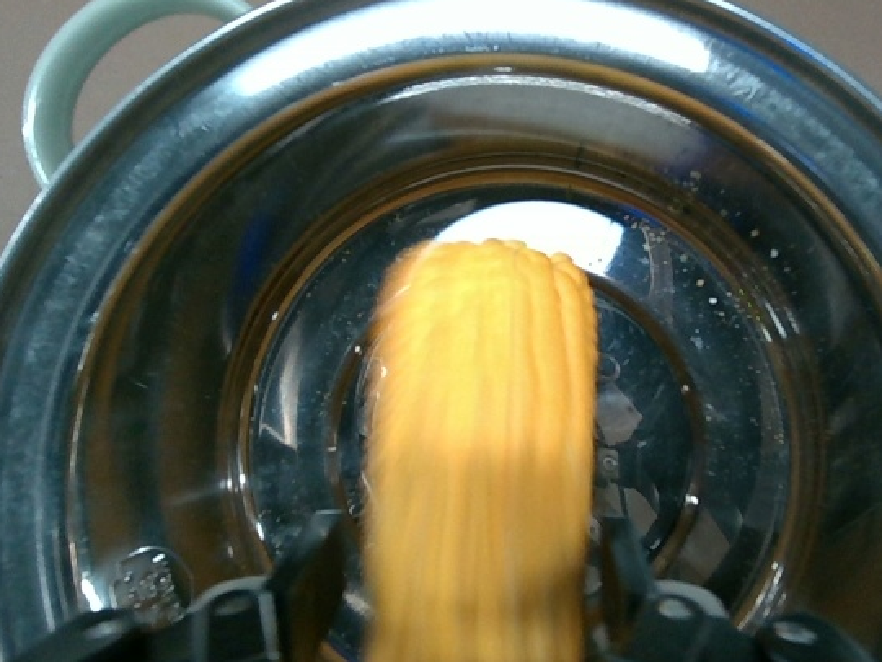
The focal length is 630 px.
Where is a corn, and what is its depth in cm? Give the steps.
Position in the image: (481, 460)
Edge pixels: (365, 469), (591, 476)
Apparent span = √((591 - 365)² + (476 - 469)²) = 226 px
Physical span ≈ 5.6 cm
Depth = focal length × physical span / apparent span = 630 × 5.6 / 226 = 15.6 cm
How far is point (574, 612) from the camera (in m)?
0.15
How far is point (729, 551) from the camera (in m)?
0.21
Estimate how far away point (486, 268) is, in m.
0.17
